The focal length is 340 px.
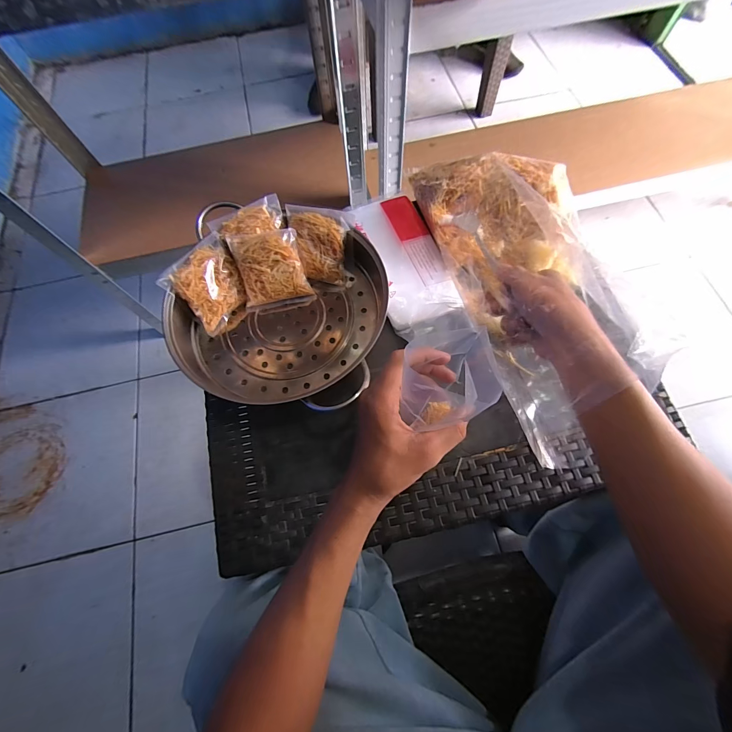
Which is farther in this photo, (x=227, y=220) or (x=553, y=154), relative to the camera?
(x=553, y=154)

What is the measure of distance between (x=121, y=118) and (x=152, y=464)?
4.573ft

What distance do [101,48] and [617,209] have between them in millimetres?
2227

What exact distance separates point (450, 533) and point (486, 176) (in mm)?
687

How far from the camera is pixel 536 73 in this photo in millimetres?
1375

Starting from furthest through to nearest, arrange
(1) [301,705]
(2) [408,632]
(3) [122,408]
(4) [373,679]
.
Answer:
(3) [122,408]
(2) [408,632]
(4) [373,679]
(1) [301,705]

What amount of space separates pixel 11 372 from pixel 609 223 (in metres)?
1.82

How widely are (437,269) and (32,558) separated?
1.08 meters

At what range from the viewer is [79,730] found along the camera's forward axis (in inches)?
26.47

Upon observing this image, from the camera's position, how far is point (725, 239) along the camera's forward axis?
3.713 feet

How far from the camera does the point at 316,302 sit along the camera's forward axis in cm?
45.9

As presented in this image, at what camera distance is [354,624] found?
1.261ft

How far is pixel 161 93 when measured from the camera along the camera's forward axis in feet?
4.55

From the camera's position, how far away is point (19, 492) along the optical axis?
826 mm

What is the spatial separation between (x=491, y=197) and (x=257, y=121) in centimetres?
128.6

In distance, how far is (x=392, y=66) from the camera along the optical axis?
1.594 ft

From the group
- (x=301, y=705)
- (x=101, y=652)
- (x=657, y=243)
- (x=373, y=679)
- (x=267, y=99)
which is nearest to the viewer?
(x=301, y=705)

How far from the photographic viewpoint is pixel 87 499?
83.8cm

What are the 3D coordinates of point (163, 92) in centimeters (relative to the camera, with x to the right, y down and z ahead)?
(-83.5, -113.0, 139.1)

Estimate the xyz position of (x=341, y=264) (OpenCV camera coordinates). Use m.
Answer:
(-0.033, -0.137, 0.457)

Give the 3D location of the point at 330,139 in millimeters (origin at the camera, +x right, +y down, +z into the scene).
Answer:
(-81, -515, 767)

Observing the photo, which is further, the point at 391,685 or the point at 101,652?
the point at 101,652

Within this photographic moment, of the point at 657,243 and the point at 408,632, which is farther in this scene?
the point at 657,243
